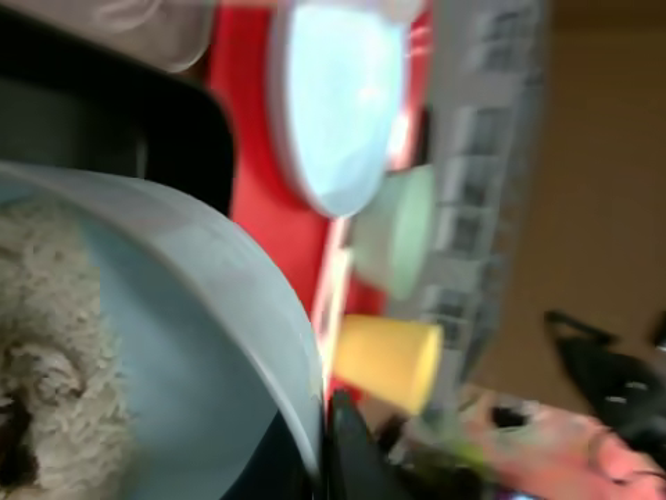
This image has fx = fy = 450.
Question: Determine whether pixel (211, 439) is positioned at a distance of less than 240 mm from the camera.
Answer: Yes

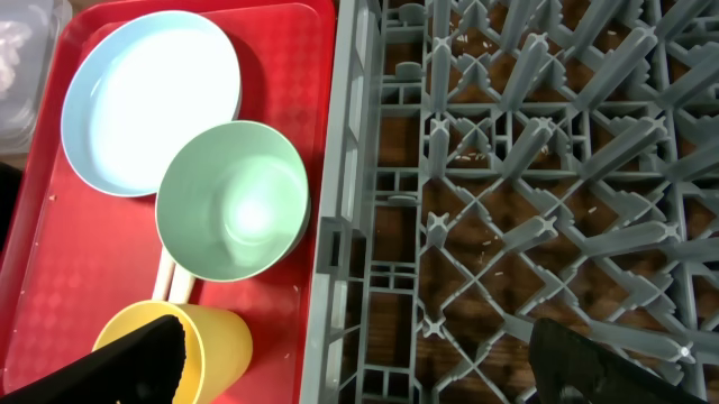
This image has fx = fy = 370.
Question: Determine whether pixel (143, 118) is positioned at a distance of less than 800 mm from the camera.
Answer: Yes

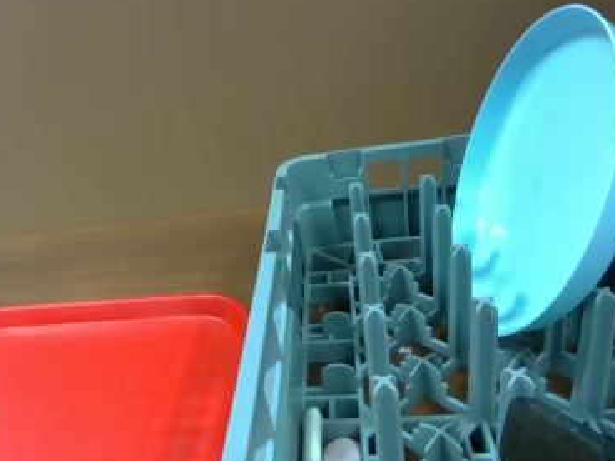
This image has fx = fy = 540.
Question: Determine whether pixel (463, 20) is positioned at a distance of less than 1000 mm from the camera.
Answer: Yes

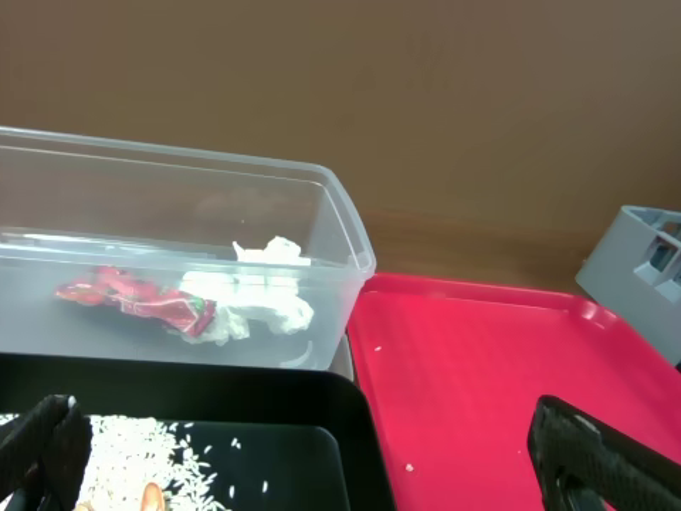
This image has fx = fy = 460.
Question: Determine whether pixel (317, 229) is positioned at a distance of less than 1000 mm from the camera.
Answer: Yes

